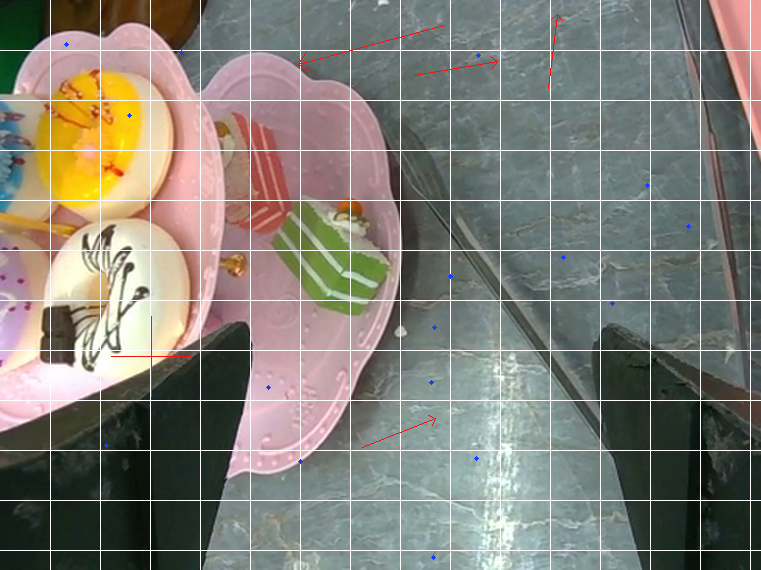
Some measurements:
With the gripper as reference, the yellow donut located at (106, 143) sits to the left.
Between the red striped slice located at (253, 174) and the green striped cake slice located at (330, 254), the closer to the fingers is the green striped cake slice.
